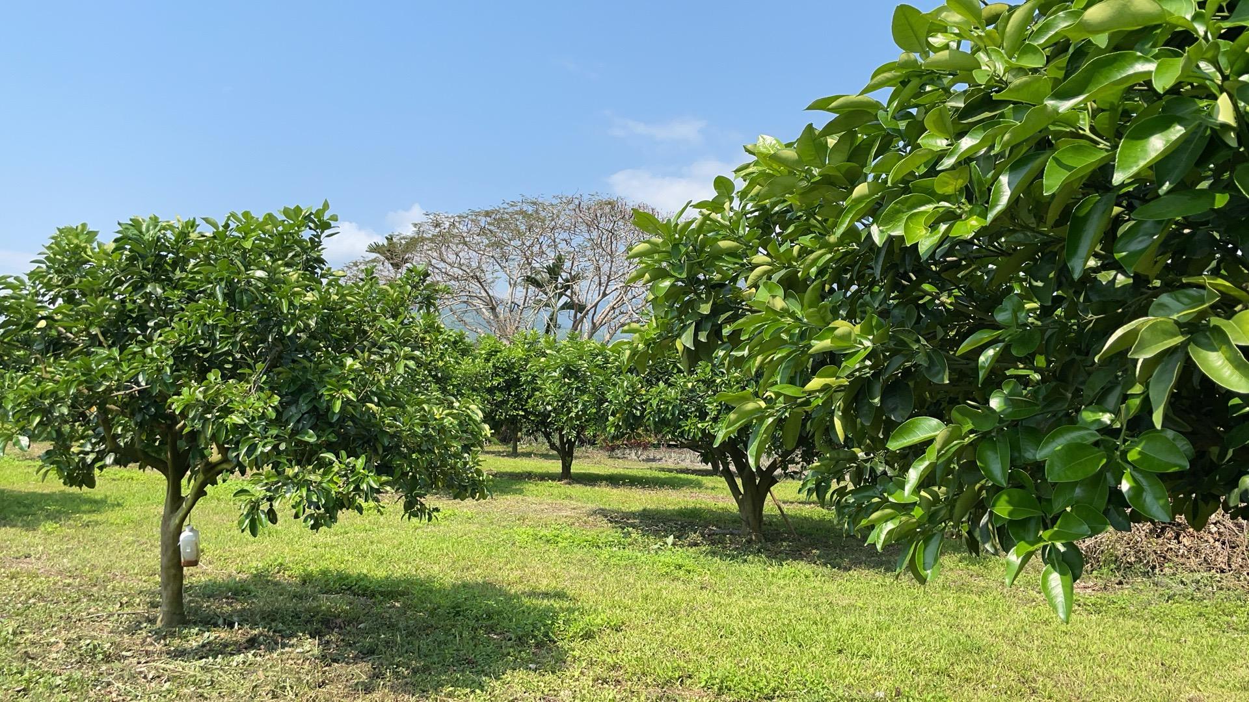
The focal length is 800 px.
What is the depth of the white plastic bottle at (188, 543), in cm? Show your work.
Endpoints: (188, 524), (189, 566)
True span ≈ 27.8 cm
Span in the image = √((189 - 188)² + (566 - 524)²) = 42 px
Distance from the camera = focal length · true span / span in the image = 800 · 27.8 / 42 = 529.5 cm
